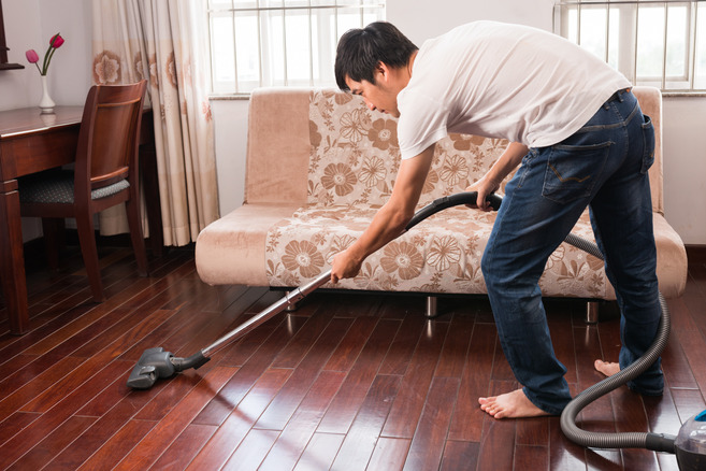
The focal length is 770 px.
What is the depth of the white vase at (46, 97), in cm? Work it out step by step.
Edge pixels: (46, 75), (44, 113)
True size ≈ 16.9 cm
Size in pixels = √((46 − 44)² + (113 − 75)²) = 38 px
Depth = focal length × true size ÷ size in pixels = 770 × 16.9 ÷ 38 = 342.4 cm
